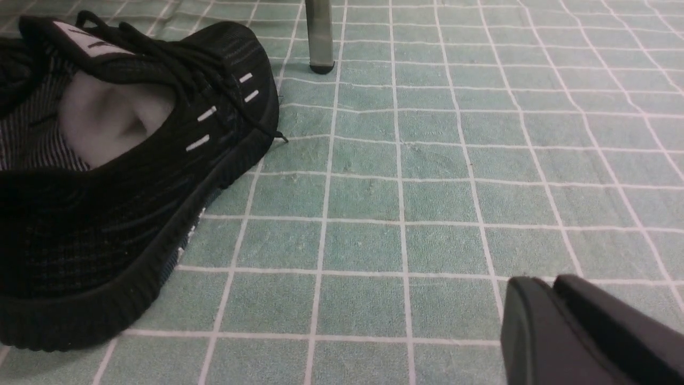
Depth to the spot at pixel (504,47), please. [centimetres] A rough figure will do. Leave out the unit. Answer: 46
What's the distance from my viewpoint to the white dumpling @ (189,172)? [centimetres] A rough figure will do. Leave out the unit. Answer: No white dumpling in view
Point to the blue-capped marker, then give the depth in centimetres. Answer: Not found
Find a shelf leg. Give the pixel, then the depth in centimetres. Answer: (320,37), 40 cm
